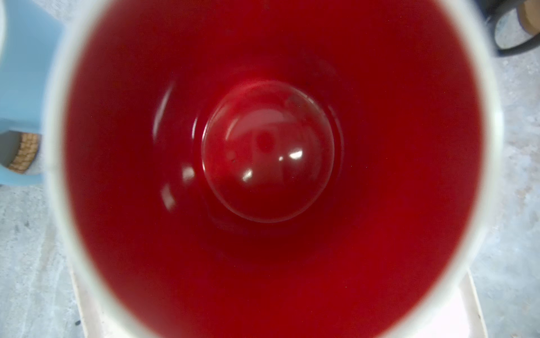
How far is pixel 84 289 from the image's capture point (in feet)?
0.632

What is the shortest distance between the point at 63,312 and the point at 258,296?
0.260 metres

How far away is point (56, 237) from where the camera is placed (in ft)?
0.658

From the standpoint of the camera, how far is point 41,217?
0.659 ft

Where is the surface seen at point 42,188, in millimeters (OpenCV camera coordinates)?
(-238, 15, 201)

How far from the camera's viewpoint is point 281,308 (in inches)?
2.77

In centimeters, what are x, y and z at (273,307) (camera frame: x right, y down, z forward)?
(0.3, 4.7, 7.1)

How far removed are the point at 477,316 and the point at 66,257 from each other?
429 millimetres

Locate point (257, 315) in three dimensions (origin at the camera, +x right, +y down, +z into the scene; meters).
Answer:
(-0.003, 0.048, 0.068)

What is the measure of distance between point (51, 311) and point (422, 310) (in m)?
0.323

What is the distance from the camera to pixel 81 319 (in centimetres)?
18.9

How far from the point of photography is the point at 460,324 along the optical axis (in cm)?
19.5

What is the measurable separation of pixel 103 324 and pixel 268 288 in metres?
0.226

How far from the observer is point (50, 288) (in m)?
0.199

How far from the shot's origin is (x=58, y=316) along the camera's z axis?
7.83 inches

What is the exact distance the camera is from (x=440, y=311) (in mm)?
195
